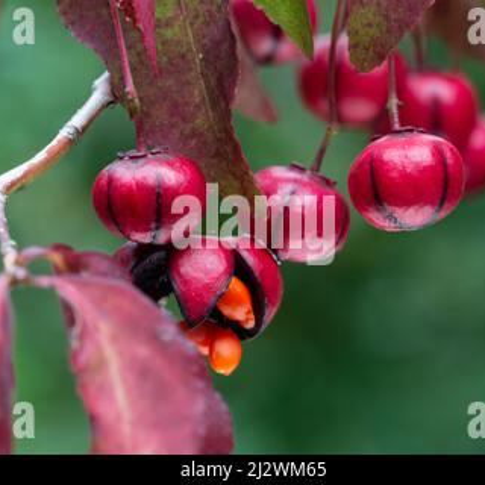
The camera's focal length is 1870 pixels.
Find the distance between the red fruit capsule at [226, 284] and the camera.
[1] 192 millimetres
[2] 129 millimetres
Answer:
1
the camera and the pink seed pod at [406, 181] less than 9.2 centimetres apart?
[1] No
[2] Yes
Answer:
1
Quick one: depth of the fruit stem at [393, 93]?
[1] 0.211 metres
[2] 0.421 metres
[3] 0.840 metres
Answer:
1
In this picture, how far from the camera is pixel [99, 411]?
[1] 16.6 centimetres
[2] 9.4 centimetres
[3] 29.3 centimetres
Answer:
1
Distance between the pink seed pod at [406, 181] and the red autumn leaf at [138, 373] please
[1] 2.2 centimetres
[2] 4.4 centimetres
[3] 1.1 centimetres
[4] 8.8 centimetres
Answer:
2
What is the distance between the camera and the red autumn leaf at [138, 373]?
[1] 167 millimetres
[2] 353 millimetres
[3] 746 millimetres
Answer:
1
